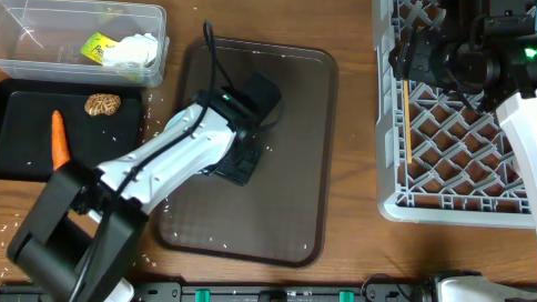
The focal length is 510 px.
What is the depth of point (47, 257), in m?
0.45
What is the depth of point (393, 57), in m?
0.72
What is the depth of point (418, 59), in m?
0.64
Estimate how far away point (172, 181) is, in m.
0.51
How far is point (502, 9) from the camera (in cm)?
51.8
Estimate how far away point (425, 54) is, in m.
0.64
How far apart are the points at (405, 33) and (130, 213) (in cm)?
42.3
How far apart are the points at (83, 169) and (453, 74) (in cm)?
42.2
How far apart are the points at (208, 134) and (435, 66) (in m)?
0.29
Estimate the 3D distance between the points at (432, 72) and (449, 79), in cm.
3.5
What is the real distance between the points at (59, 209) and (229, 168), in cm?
34.6
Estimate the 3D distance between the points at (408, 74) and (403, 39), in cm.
5.3
